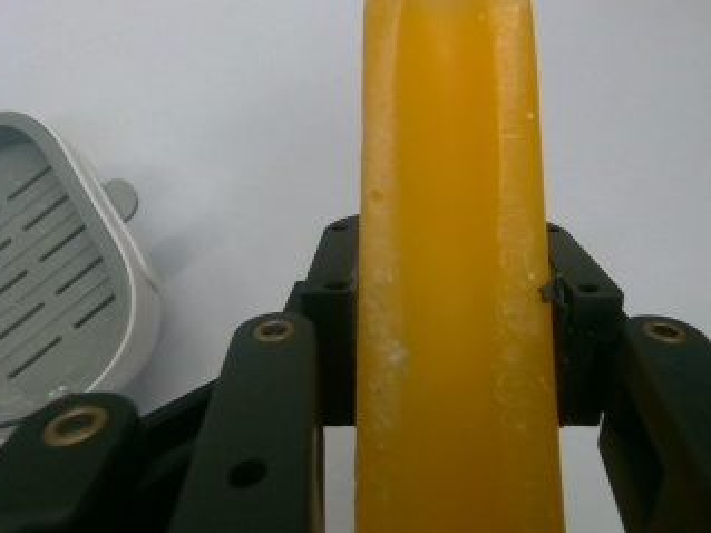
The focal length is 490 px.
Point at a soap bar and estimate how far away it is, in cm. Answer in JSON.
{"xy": [458, 462], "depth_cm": 7.4}
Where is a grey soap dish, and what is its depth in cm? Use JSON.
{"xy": [47, 286], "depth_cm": 18.8}
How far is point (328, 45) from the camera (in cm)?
28.1
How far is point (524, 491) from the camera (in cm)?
7.3
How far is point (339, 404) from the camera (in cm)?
8.5
